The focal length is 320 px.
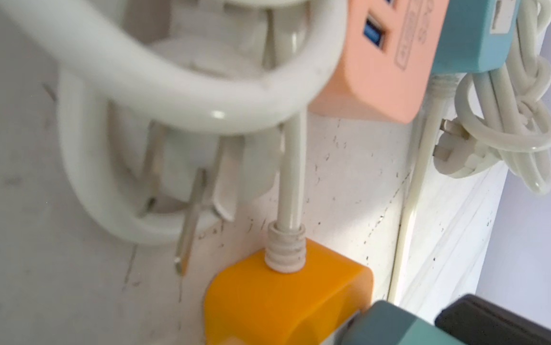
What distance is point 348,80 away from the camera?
0.075 metres

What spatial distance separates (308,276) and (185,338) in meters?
0.041

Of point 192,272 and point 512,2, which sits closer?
point 192,272

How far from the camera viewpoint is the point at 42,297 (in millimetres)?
65

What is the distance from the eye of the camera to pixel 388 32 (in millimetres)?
82

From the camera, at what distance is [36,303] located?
6.4 centimetres

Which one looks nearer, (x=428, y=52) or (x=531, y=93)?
(x=428, y=52)

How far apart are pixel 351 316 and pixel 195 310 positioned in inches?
1.94

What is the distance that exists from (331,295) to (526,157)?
146 mm

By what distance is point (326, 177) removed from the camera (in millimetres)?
130

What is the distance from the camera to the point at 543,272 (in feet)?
1.421

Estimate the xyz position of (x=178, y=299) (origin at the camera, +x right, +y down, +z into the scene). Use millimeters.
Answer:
(-28, 34, 90)

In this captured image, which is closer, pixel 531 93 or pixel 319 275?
pixel 319 275

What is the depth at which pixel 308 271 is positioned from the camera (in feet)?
0.321

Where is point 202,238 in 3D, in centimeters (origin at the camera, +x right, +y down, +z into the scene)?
(-2.1, 1.8, 9.1)

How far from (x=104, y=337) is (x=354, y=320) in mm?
74

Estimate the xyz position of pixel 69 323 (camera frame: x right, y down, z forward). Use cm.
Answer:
(-4.6, 3.2, 6.9)

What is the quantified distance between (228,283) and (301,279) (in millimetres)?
22

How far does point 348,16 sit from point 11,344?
0.093 m

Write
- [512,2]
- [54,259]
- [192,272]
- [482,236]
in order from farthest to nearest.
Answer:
[482,236] → [512,2] → [192,272] → [54,259]

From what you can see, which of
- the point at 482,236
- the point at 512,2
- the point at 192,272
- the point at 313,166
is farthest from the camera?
the point at 482,236

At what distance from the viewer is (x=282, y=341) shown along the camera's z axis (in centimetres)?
7.6

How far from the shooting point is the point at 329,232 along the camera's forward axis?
14.0 cm
